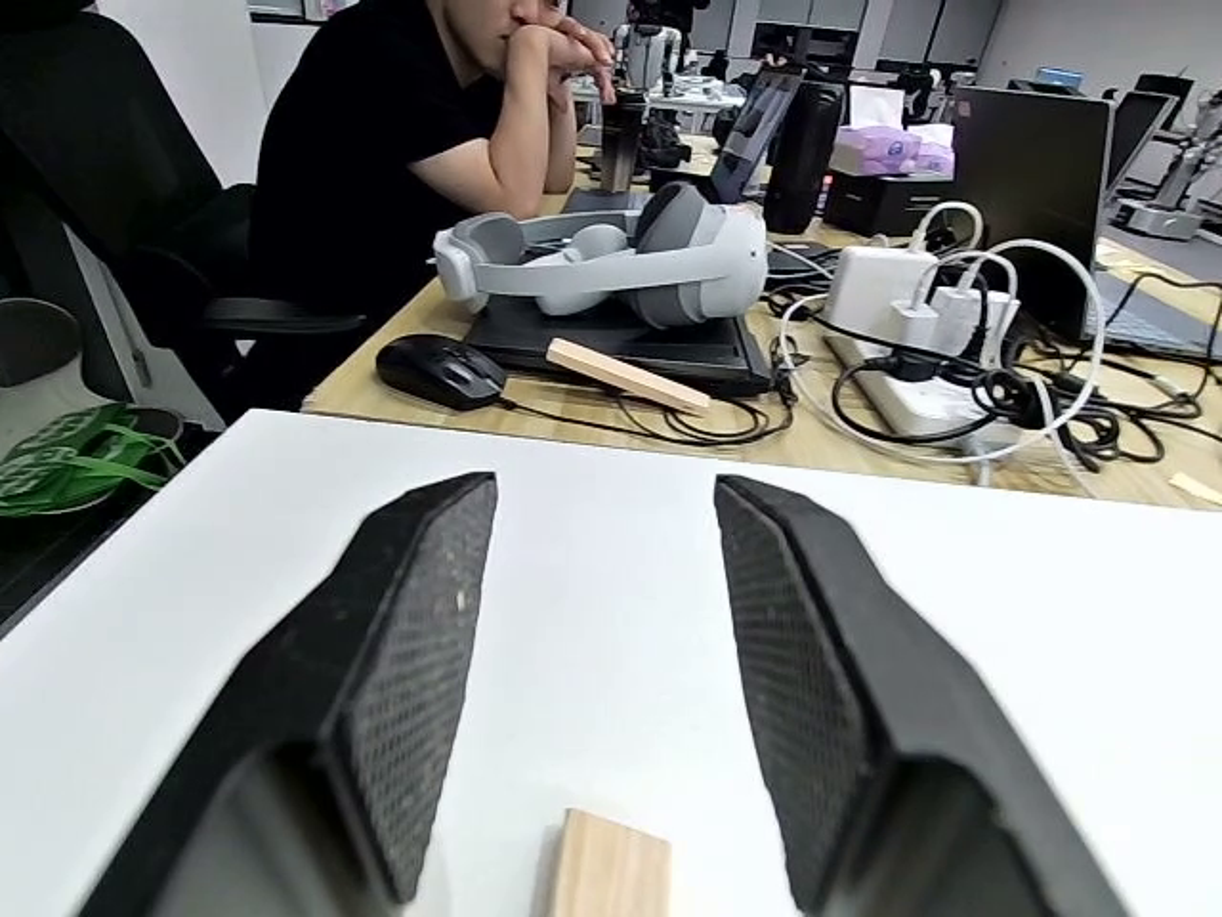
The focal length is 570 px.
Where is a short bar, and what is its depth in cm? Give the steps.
Location: (611, 872)
Endpoints: (556, 862), (673, 862)
Apparent size = 673 − 556 = 117 px
Physical size ≈ 3.9 cm
Distance = focal length × physical size ÷ apparent size = 570 × 3.9 ÷ 117 = 19.0 cm
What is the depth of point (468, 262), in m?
0.49
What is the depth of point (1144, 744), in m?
0.24
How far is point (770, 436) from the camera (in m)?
0.43
